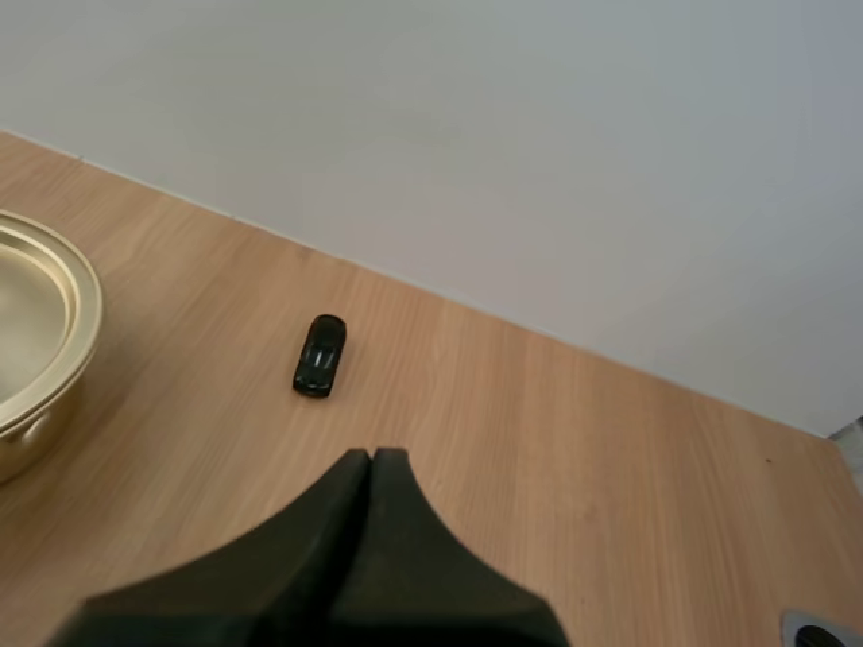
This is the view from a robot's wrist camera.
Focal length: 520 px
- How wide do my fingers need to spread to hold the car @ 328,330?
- 2.8 centimetres.
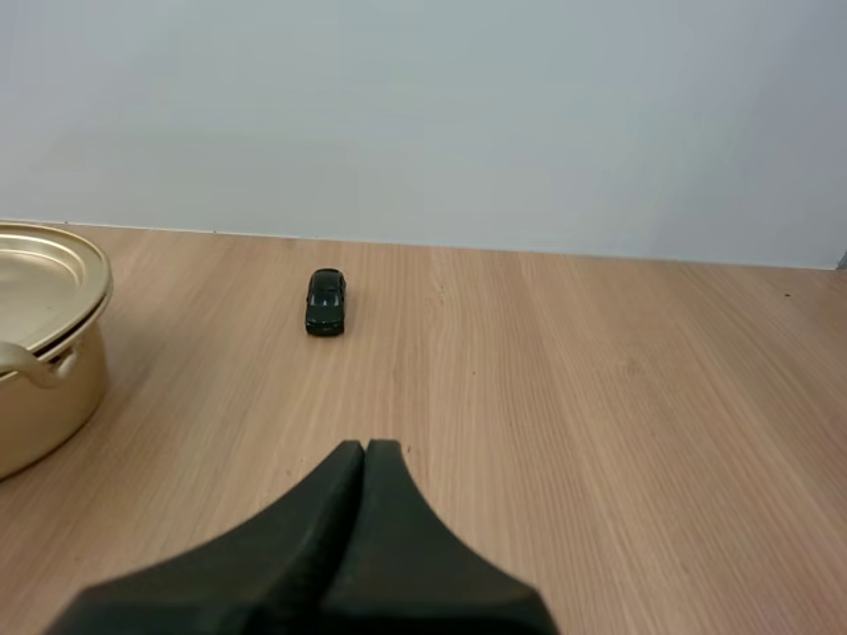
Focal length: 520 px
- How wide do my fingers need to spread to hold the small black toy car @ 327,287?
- 2.7 centimetres.
